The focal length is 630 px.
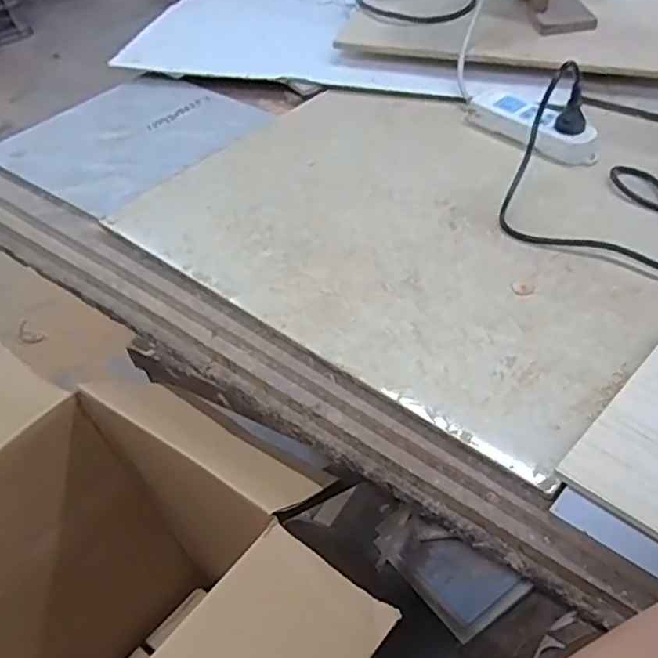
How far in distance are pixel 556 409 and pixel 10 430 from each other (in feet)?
1.641

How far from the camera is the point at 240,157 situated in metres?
0.839

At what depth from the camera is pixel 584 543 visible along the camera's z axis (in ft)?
1.438

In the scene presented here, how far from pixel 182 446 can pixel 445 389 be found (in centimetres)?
23.7

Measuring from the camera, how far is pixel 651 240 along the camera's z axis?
0.652 metres

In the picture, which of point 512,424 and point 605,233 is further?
point 605,233

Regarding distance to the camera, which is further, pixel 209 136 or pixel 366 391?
pixel 209 136

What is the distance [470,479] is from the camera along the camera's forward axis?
499 mm

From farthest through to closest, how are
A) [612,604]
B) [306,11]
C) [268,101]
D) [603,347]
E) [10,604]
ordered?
1. [306,11]
2. [268,101]
3. [10,604]
4. [603,347]
5. [612,604]

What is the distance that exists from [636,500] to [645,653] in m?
0.154

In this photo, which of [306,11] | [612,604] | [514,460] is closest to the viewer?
[612,604]

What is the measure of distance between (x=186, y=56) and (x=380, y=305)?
58.6cm

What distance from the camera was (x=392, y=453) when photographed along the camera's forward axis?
53.2 centimetres

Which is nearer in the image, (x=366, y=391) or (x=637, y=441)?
(x=637, y=441)

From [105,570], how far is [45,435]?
239 mm

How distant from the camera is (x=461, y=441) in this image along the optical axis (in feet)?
1.674

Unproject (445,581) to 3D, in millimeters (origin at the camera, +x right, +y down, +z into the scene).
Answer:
(202, 438, 1007)

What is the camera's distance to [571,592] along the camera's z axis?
1.455ft

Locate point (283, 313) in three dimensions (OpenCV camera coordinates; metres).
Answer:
(-0.041, -0.010, 0.639)

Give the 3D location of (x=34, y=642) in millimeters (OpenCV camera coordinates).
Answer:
(-332, 361, 707)

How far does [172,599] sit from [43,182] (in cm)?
57.6

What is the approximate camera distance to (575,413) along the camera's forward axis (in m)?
0.515

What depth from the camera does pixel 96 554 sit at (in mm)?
741
